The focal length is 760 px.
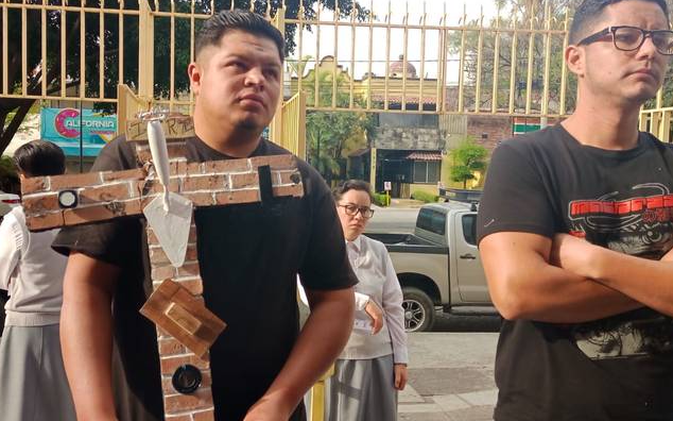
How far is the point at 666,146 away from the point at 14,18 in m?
11.7

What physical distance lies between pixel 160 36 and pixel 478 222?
1030 cm

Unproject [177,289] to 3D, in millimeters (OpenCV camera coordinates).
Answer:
(-361, 180, 1708)

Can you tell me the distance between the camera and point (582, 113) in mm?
2131

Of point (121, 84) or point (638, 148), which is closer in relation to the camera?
point (638, 148)

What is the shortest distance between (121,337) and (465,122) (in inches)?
1804

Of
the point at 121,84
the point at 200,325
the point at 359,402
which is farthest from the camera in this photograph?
the point at 121,84

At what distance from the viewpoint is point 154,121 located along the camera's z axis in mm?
1758

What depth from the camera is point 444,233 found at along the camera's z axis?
9817 millimetres

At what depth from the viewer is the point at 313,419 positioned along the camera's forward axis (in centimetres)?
396

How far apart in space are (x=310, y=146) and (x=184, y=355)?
46.1 metres

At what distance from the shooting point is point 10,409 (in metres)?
3.97

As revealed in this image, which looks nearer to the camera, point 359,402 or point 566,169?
point 566,169

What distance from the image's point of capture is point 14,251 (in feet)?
13.1

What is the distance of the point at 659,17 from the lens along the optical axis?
2090mm

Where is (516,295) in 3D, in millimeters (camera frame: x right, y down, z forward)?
(454, 213, 1922)

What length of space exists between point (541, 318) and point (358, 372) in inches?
93.9

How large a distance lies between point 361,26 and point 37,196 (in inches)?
198

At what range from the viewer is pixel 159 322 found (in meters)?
1.69

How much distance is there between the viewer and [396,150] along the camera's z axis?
48.6 m

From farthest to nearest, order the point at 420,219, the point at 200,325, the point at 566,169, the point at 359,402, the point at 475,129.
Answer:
the point at 475,129 > the point at 420,219 > the point at 359,402 > the point at 566,169 > the point at 200,325

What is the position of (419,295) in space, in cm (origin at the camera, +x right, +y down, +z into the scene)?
(103, 105, 942)

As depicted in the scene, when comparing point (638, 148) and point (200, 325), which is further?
point (638, 148)
